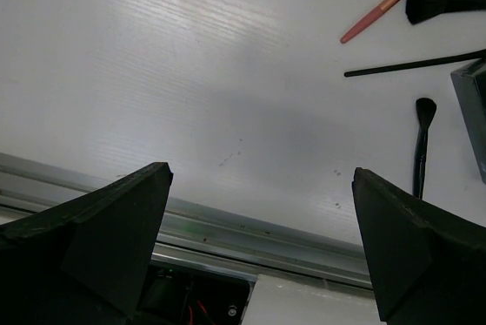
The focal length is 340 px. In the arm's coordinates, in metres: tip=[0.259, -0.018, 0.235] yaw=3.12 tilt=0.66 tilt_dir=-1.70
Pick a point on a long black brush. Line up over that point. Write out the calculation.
Long black brush: pixel (426, 3)
Going straight down, the gripper lands at: (249, 103)
Offset right in the image ≈ 0.183 m
Offset up in the image ≈ 0.106 m
Image right, in the arm's axes = (cos(yaw), sin(yaw)) = (cos(3.12), sin(3.12)) = (-1.000, 0.022)
Image up, in the arm's axes = (-sin(yaw), cos(yaw)) = (-0.022, -1.000)
Move = offset right × image right + offset up × image up = 0.183 × (-1.000, 0.022) + 0.106 × (-0.022, -1.000) = (-0.185, -0.102) m
Goal = tip + move = (0.259, -0.018) + (-0.185, -0.102) = (0.074, -0.120) m
Distance to move = √((-0.185)² + (-0.102)²) = 0.211 m
Lined up already (within 0.02 m)? 0.211 ≥ 0.02, so no
